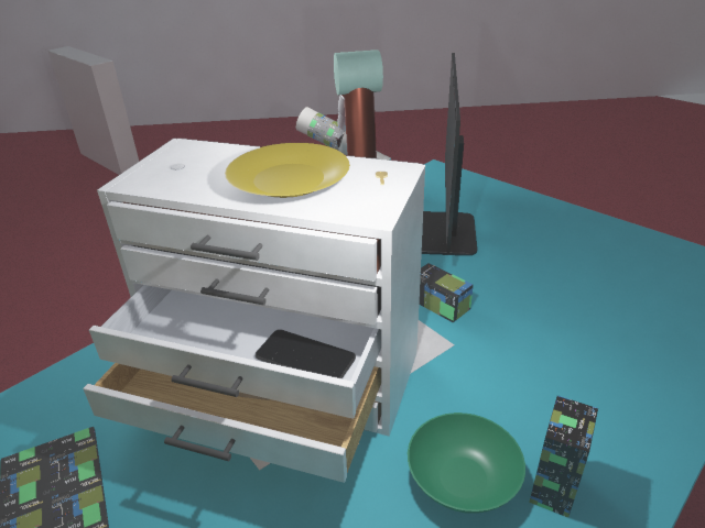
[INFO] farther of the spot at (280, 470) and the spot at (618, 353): The spot at (618, 353)
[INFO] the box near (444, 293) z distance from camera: 49.7 inches
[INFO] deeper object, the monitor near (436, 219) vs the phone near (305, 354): The monitor
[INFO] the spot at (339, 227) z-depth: 31.9 inches
